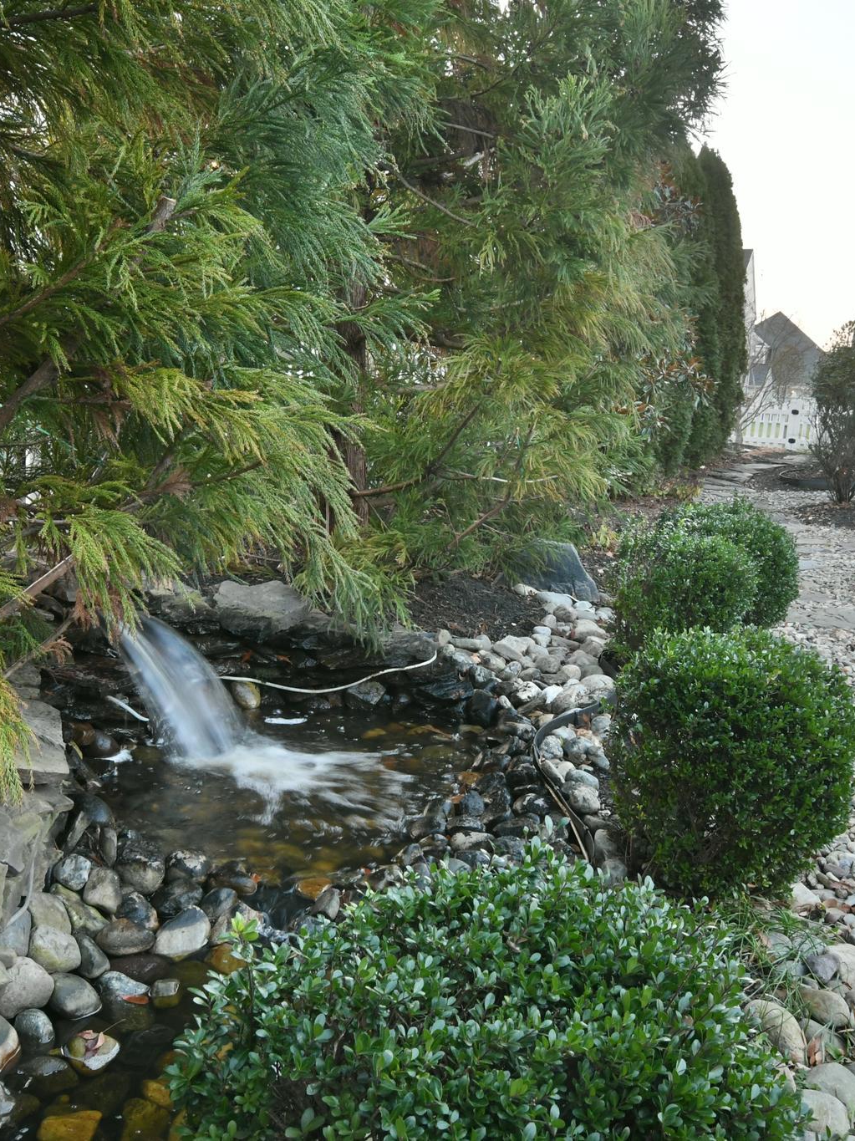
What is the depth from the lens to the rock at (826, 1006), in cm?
239.8
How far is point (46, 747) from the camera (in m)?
3.31
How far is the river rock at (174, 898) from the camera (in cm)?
335.8
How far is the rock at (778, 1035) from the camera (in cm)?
228.8
